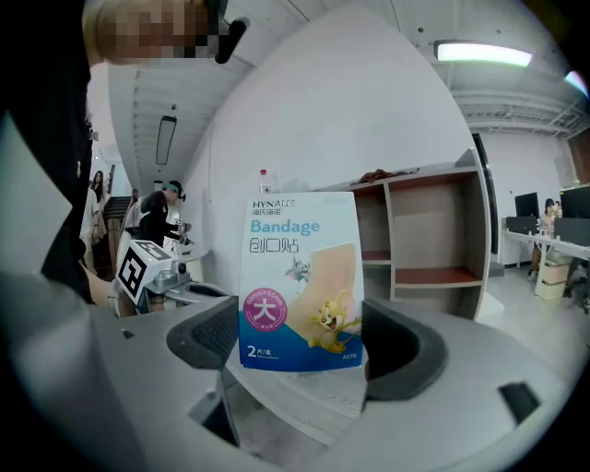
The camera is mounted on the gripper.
In this image, the depth of the surface at (403, 289) is roughly 40.4 cm.
In this image, the depth of the surface at (401, 199) is roughly 39.0 cm.
In this image, the depth of the box at pixel (300, 281) is roughly 8.6 cm.
In this image, the depth of the surface at (242, 207) is roughly 100.1 cm.
In this image, the depth of the surface at (318, 244) is roughly 9.6 cm.
In this image, the depth of the surface at (383, 197) is roughly 42.9 cm.
In camera coordinates, the surface at (379, 281) has a depth of 46.1 cm.
